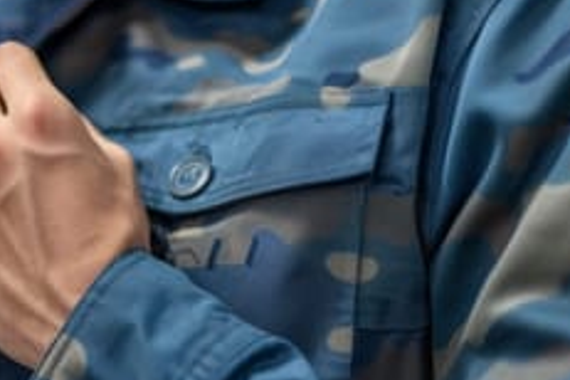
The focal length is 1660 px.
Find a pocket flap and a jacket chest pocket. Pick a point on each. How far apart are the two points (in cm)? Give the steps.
Pocket flap: at (252, 151), depth: about 83.5 cm
Jacket chest pocket: at (272, 215), depth: about 82.1 cm
Offset in the image plane: about 3.4 cm
Depth offset = 83.5 - 82.1 = 1.4 cm
Total distance = sqrt(offset in the image plane^2 + depth offset^2) = sqrt(3.4^2 + 1.4^2) = 3.7 cm
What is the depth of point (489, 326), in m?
0.735
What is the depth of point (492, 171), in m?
0.745
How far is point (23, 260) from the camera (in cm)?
82.6
